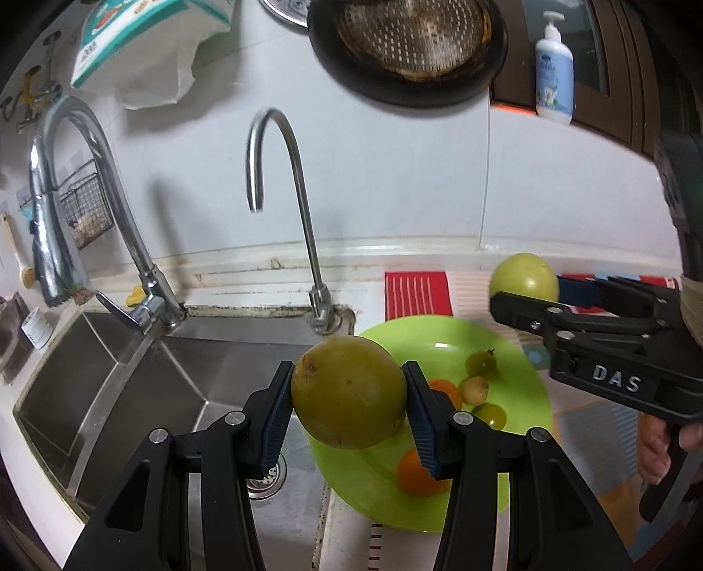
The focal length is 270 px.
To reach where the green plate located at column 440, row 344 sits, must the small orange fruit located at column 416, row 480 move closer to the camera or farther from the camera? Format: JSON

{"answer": "farther"}

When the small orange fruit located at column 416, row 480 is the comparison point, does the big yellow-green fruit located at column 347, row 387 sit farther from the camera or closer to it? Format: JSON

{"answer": "closer"}

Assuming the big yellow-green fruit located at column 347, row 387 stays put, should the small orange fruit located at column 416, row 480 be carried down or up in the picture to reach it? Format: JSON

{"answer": "up"}

